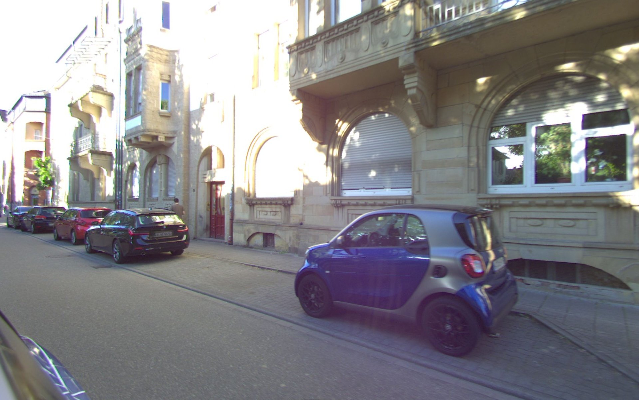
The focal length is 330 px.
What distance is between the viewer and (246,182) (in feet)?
38.3

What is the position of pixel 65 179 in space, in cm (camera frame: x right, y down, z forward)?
(-2143, -159, 2861)

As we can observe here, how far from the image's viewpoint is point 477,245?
3.46 meters

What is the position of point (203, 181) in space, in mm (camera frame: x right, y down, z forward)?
(-4624, -688, 13850)

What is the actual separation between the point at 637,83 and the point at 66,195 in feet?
116

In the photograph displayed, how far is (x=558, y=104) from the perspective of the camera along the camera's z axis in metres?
5.78

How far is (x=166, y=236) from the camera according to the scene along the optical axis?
9.12 meters

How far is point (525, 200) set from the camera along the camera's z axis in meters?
5.82

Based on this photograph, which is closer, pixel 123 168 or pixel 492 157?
pixel 492 157

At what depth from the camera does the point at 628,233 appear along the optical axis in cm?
498

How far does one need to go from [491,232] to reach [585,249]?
9.63 ft

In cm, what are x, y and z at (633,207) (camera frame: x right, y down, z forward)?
(474, 12, 494)

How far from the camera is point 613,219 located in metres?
5.10

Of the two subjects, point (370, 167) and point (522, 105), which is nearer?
point (522, 105)

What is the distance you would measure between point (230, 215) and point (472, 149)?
849 cm

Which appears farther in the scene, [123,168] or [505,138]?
[123,168]

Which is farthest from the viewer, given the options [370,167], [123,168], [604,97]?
[123,168]

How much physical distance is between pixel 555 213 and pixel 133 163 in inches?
780

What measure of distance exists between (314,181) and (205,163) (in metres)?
6.62

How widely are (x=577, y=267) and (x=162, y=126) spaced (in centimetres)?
1477

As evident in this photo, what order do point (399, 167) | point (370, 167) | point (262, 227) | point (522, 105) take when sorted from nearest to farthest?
1. point (522, 105)
2. point (399, 167)
3. point (370, 167)
4. point (262, 227)

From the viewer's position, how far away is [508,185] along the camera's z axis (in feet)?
20.6

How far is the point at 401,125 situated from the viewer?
25.4ft
